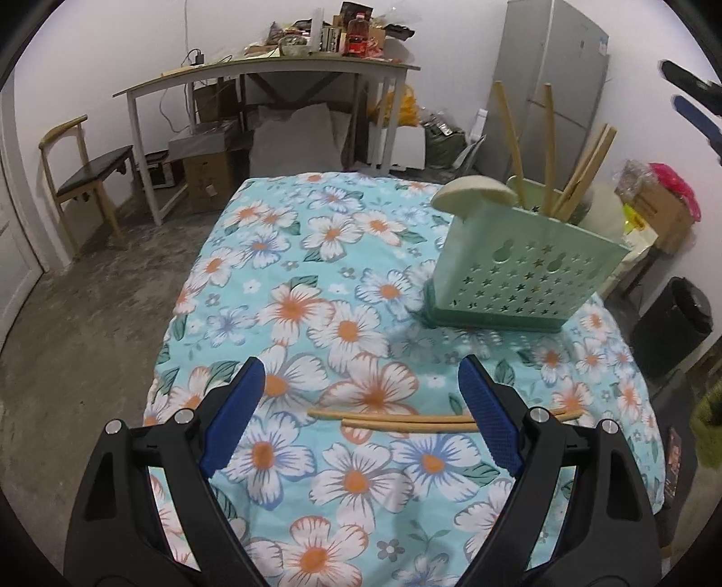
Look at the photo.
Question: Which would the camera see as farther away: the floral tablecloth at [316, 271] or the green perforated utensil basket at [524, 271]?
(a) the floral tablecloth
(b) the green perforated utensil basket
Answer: (a)

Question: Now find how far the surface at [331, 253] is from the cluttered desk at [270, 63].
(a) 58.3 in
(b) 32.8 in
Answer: (b)

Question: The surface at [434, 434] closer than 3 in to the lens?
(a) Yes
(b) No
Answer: (b)

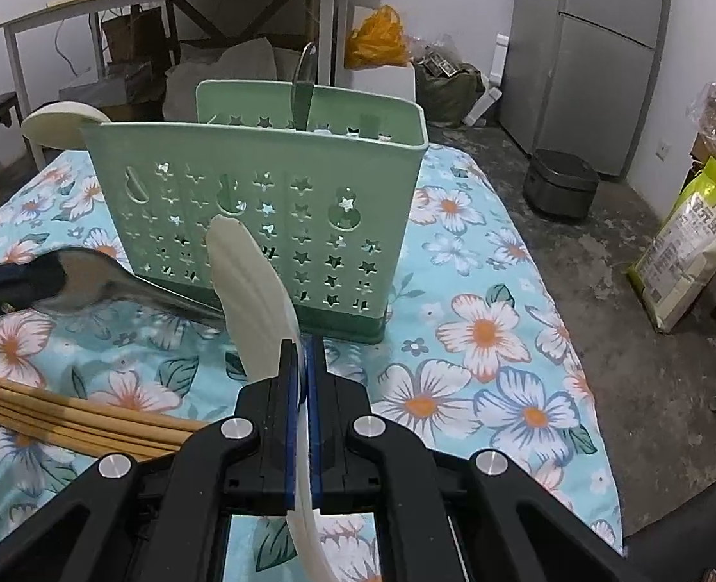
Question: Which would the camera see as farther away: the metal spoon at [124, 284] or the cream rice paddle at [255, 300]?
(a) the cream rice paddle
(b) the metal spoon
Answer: (b)

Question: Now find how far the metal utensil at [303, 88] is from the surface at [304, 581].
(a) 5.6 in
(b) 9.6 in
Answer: (b)

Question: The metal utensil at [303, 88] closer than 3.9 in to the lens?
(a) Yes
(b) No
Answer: (b)

